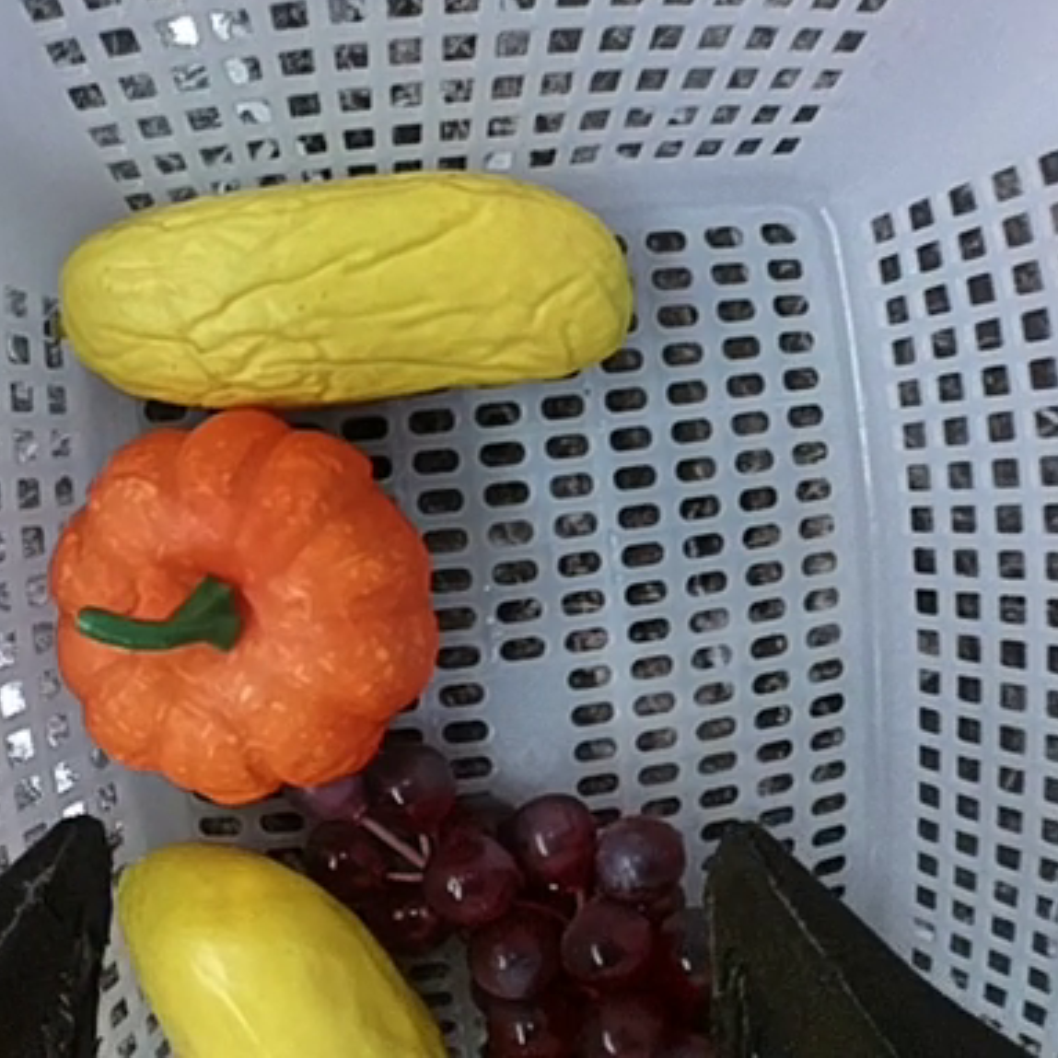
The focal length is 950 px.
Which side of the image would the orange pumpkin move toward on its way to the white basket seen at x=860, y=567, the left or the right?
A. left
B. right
B

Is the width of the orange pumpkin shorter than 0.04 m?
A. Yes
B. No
B

